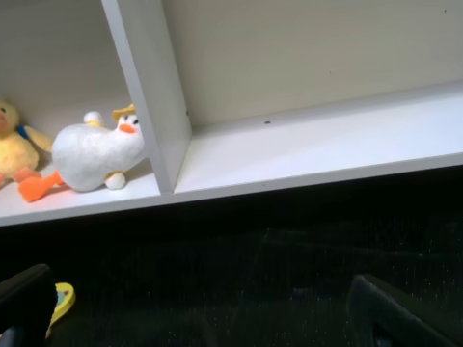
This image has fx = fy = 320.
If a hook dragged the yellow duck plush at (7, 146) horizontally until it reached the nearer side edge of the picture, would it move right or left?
left

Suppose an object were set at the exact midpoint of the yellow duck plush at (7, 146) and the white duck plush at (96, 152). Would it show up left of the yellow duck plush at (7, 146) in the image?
no

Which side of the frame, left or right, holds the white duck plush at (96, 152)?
left

